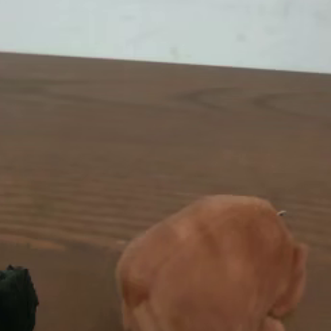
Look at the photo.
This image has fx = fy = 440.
[INFO] range the point at (38, 258) to the plush toy at pixel (211, 284): 15.9 centimeters.
[INFO] the plush toy at pixel (211, 284) camera distance: 21.5 centimeters.
[INFO] estimated 3D distance, the point at (206, 211) to the point at (15, 173): 22.9 centimeters.
